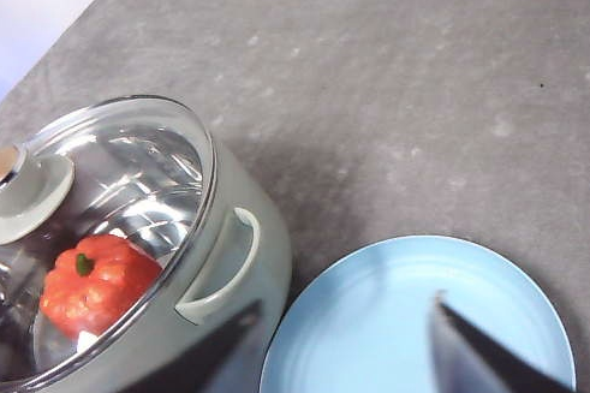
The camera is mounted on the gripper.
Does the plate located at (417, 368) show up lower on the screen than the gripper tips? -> yes
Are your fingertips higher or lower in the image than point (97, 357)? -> higher
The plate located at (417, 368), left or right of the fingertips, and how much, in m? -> right 0.047
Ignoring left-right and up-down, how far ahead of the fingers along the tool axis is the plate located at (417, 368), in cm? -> 18.3
